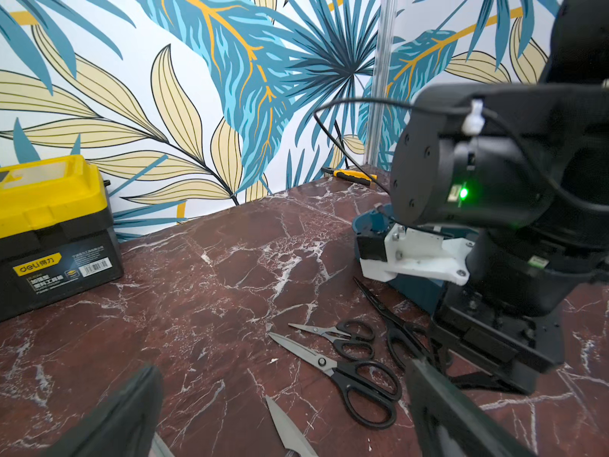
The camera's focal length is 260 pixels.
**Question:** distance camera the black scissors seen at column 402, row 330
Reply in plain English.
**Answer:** The depth is 34.6 centimeters.

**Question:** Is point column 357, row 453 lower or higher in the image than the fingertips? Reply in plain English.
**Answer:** In the image, point column 357, row 453 appears lower than the fingertips.

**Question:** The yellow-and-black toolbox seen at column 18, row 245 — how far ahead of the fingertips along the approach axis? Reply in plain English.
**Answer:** Close to 23.7 centimeters.

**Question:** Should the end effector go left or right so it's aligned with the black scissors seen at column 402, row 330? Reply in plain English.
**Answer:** Right, as far as I can tell.

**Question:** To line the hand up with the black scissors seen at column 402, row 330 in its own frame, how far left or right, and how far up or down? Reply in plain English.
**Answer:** To center the black scissors seen at column 402, row 330 on the tool axis, the gripper moves 16.1 centimeters right and 18.6 centimeters down.

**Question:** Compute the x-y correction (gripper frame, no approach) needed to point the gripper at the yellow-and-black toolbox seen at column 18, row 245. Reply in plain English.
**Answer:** To line the gripper up with the yellow-and-black toolbox seen at column 18, row 245 in its own frame, it should move 35.9 centimeters left and 8.9 centimeters down.

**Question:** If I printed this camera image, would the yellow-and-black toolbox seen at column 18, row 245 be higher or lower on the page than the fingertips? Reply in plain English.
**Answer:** In the camera image, the yellow-and-black toolbox seen at column 18, row 245 appears higher than the fingertips.

